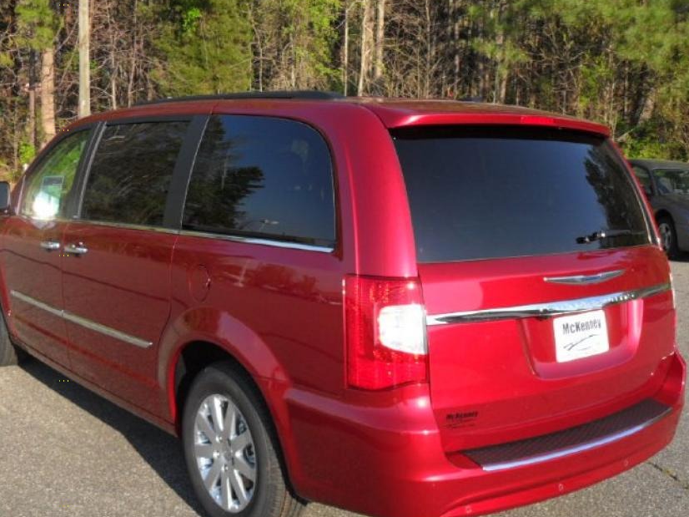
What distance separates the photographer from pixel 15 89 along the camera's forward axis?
108 ft

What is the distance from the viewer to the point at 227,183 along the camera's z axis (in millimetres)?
3421

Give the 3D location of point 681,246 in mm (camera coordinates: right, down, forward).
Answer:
(5031, -171, 12228)

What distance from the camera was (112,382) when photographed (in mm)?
4076

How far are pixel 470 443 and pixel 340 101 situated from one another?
1.38 meters

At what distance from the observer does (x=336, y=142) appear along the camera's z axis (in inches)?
117

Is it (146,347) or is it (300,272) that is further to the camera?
(146,347)

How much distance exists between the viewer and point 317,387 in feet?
9.25

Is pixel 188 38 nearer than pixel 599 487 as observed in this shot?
No

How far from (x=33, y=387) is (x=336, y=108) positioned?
3.31 meters

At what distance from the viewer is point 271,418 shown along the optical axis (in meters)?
3.05

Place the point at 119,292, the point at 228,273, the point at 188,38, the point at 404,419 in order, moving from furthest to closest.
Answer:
the point at 188,38 > the point at 119,292 > the point at 228,273 > the point at 404,419

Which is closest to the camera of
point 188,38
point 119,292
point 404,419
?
point 404,419

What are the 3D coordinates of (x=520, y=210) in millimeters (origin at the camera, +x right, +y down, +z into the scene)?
(663, -181, 3060)

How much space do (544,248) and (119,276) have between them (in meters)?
2.02

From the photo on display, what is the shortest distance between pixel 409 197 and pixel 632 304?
1.11 m

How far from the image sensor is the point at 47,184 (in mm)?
4942

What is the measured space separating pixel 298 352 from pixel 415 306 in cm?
48

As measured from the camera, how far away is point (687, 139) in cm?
2139

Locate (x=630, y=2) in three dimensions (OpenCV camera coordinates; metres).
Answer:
(6.89, -6.15, 19.87)

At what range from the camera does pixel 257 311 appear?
3.03 metres

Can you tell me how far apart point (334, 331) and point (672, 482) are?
2.24m
